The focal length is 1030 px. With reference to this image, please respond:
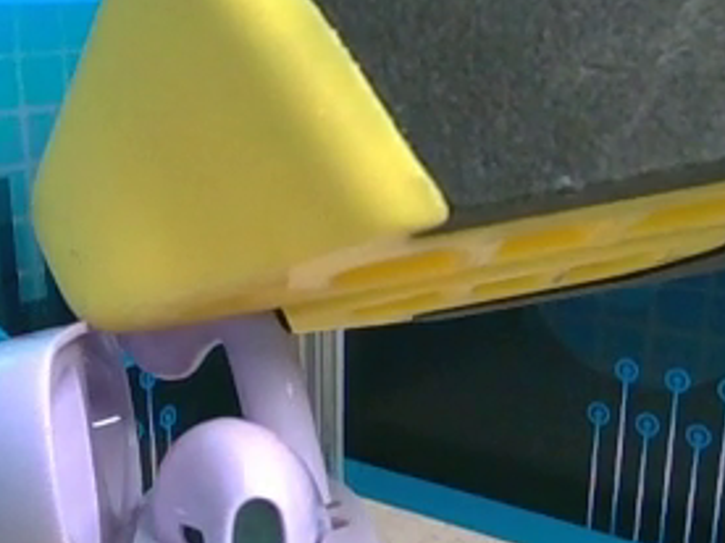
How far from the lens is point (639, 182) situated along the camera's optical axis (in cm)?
6.6

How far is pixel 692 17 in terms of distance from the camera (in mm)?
65

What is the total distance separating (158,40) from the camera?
0.074 meters

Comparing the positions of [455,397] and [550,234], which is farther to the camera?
[455,397]

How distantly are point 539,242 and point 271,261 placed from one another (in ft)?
0.069

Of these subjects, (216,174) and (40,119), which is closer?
(216,174)

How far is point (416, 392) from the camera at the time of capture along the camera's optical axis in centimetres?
89.3

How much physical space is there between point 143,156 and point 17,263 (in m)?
0.608

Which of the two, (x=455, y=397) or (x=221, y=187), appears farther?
(x=455, y=397)

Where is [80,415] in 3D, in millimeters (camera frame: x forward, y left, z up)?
(75, 21, -11)

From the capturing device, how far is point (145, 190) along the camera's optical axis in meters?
0.079

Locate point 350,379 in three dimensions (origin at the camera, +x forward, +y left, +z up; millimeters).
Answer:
(928, 13, -97)

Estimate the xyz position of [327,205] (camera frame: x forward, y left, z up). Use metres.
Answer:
(0.068, 0.003, 0.004)

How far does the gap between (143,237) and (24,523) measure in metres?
0.025

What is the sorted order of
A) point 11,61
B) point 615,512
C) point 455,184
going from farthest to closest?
point 615,512 → point 11,61 → point 455,184

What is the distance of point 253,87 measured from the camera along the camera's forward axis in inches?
2.74

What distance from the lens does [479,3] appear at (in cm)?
6.6

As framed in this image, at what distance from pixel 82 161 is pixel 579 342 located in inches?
29.33

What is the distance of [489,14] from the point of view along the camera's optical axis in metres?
0.066

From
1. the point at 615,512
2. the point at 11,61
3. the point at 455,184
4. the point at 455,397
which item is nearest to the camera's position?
the point at 455,184

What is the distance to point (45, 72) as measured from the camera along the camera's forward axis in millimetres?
650

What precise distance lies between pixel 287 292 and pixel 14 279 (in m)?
0.609
